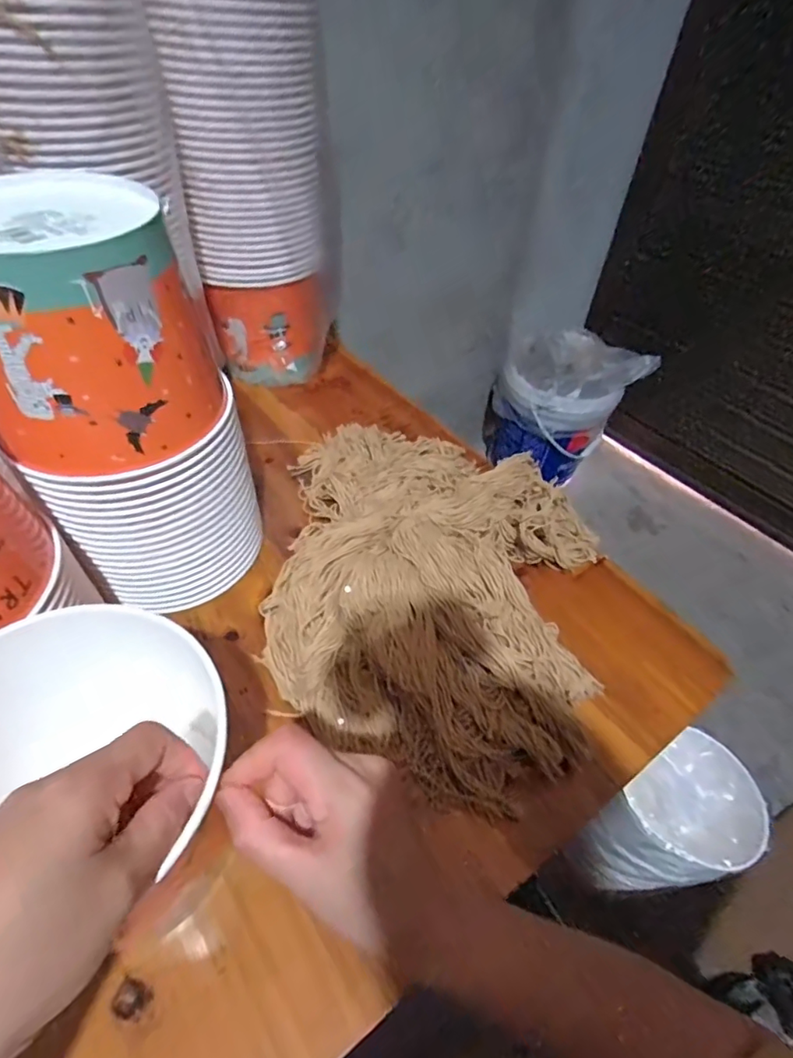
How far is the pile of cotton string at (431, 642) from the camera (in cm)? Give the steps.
Opposite edges: (439, 439), (439, 801)
Real span ~ 32.1 cm
Span in the image = 801 - 439 = 362 px
Focal length ~ 520 px
Distance = focal length * real span / span in the image = 520 * 32.1 / 362 = 46.1 cm
